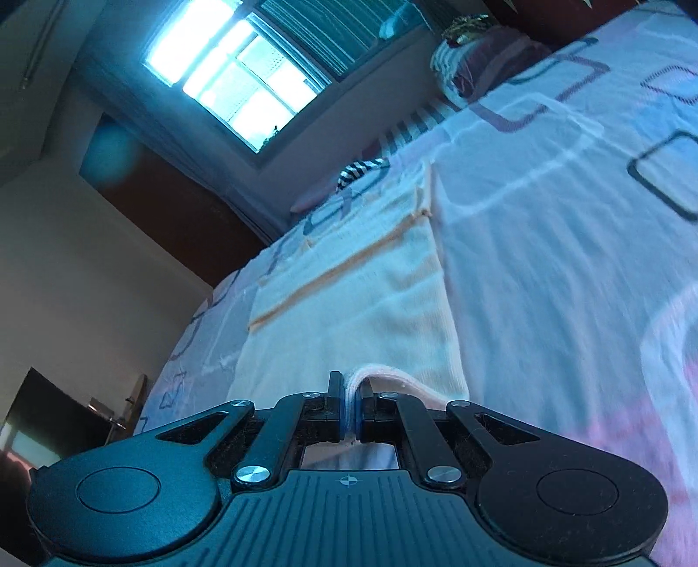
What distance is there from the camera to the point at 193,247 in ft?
8.610

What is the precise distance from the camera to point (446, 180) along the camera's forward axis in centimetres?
41.7

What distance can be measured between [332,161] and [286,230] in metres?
0.602

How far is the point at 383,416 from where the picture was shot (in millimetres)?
94

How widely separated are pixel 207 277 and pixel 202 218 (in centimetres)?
66.7

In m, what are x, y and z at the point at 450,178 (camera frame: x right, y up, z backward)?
(0.140, 0.169, -0.412)

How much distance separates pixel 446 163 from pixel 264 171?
2005 mm

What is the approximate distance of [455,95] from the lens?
1.283 meters

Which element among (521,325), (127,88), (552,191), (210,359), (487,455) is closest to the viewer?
(487,455)

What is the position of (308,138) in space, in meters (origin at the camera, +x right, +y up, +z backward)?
(-0.269, 1.092, -1.980)

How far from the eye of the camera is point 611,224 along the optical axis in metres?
0.192

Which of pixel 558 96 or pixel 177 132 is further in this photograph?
pixel 177 132

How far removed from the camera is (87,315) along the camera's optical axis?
76.26 inches

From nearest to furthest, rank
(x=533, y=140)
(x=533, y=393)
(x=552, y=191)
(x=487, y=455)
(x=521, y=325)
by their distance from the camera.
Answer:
(x=487, y=455) → (x=533, y=393) → (x=521, y=325) → (x=552, y=191) → (x=533, y=140)

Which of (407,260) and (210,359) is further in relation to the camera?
(210,359)

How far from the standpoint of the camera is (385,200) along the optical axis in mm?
498

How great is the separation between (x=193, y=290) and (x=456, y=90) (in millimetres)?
2645

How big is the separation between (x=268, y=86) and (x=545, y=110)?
2178 mm

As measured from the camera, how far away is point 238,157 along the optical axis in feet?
6.926

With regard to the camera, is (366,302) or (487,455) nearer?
(487,455)

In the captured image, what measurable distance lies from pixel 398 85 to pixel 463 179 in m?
1.775

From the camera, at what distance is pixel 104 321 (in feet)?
6.716

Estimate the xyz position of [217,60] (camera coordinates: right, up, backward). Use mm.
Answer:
(-927, 1703, -1706)
